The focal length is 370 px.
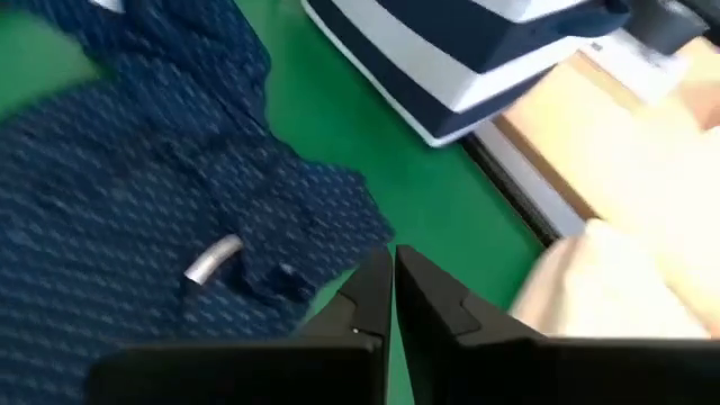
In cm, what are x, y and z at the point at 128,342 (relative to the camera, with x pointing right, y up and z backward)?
(-20.5, -12.3, -32.0)

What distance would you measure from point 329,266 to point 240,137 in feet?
0.60

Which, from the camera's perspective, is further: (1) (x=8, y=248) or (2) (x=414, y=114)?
(2) (x=414, y=114)

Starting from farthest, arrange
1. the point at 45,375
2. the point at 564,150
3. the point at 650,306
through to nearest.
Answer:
the point at 564,150, the point at 650,306, the point at 45,375

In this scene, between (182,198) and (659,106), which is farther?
(659,106)

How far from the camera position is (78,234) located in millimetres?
350

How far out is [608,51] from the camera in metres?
0.74

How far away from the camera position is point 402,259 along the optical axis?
0.11 meters

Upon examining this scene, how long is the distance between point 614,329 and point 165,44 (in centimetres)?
57.5

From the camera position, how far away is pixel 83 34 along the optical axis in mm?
455

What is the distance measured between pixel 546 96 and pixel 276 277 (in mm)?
554

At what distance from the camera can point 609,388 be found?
3.6 cm

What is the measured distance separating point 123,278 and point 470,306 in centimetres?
37.4

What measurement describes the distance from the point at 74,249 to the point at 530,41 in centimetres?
49.3

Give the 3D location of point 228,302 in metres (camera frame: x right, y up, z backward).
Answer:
(-0.127, -0.094, -0.350)

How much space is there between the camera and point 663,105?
0.71m

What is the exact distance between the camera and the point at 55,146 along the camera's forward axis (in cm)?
37.1

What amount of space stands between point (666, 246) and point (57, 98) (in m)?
0.80

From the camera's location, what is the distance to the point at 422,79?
46.3cm

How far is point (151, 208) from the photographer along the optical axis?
37.8cm

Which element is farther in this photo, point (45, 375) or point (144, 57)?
point (144, 57)

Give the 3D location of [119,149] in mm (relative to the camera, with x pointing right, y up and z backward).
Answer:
(-261, 59, -392)

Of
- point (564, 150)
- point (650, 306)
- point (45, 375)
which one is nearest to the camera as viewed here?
point (45, 375)
